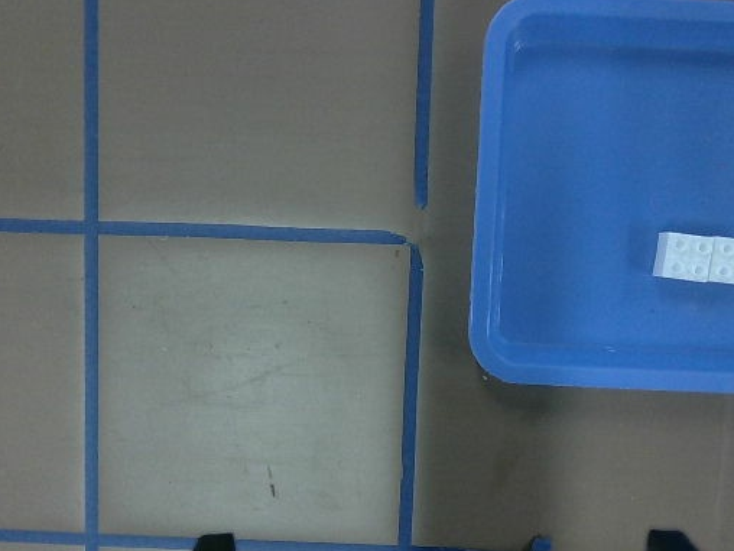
> How far from the camera would you say pixel (74, 431) is?
[A] 51 cm
[B] 72 cm
A
> How far away from the viewer does pixel (711, 256) sit?
[A] 104 cm
[B] 69 cm
[C] 31 cm
[D] 46 cm
D
> What depth would a depth sensor at the camera report for pixel (87, 363)?
[A] 75 cm
[B] 111 cm
[C] 164 cm
[D] 51 cm
D
> Tell me how far into the scene pixel (25, 20) sits, measured from the camera.
[A] 13 cm
[B] 50 cm
[C] 26 cm
[D] 7 cm
B
> How far is pixel (698, 399) from where the picture was taken?
[A] 106 cm
[B] 49 cm
B
> Estimate how far from the lens pixel (357, 167) is.
[A] 85 cm
[B] 49 cm
B
> What's the straight distance from pixel (87, 363) over to pixel (698, 399)?
[A] 24 cm
[B] 46 cm
[C] 6 cm
[D] 12 cm
B
